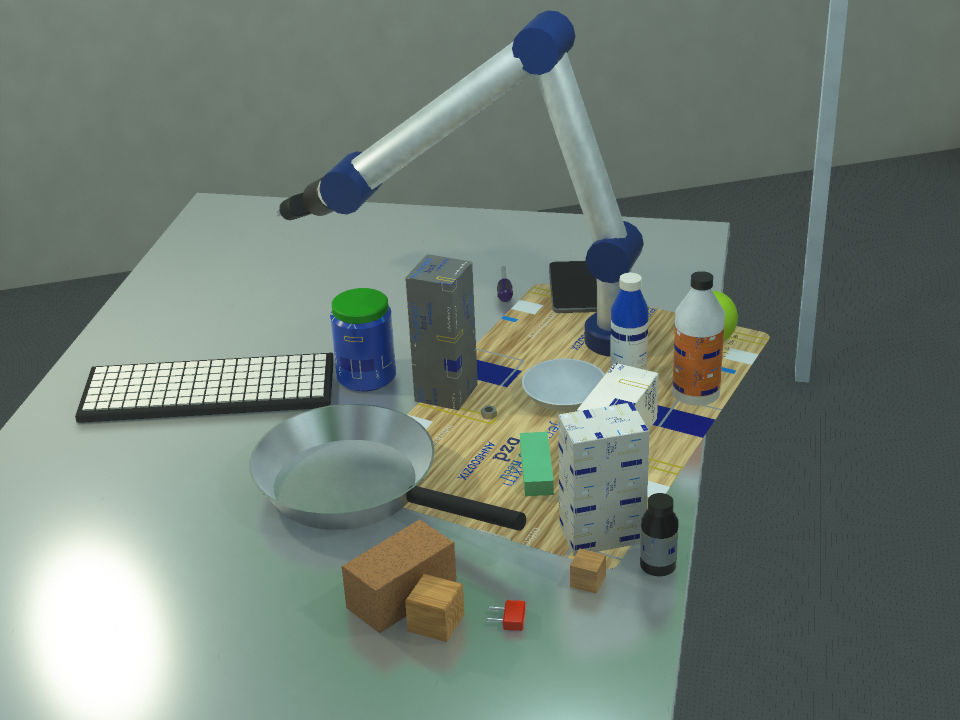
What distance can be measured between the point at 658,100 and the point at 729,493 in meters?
1.589

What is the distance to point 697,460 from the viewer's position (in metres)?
1.897

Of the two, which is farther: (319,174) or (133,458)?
(319,174)

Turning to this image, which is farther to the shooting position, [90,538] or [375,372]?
[375,372]

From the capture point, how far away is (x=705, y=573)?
3.014 m

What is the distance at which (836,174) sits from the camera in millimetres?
4625

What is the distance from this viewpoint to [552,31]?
6.246 ft

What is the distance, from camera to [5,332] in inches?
156.19

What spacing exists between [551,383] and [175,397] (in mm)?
536

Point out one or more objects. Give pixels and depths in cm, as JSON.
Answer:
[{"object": "pan", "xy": [355, 469], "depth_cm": 190.0}, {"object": "charger", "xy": [511, 615], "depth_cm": 163.7}]

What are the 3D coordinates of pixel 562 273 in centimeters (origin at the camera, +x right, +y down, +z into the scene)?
(13.4, -14.0, 232.3)

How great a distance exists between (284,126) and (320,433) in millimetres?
2340

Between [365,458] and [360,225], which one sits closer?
[365,458]

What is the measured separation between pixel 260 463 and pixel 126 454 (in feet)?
0.696

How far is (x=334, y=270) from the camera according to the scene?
237.8 cm

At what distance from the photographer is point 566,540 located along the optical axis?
1766 millimetres

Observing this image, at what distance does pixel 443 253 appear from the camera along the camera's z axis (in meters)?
2.415

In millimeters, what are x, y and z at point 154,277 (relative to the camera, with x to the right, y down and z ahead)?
(-540, -137, 2380)
